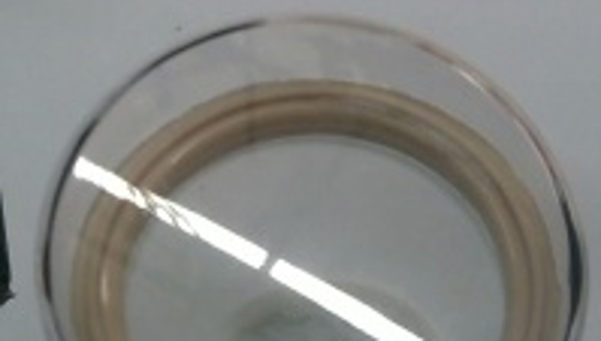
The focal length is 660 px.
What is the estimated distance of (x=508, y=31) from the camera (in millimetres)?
259

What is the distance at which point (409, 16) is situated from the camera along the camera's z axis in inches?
10.57

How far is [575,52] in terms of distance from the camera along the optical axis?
0.820ft

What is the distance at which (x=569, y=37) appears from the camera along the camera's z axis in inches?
10.04

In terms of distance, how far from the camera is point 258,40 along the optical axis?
0.261 m

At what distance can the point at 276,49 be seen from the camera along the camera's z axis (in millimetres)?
258

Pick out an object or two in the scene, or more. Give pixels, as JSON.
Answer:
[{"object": "cup", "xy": [309, 264]}]

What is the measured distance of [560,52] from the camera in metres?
0.250
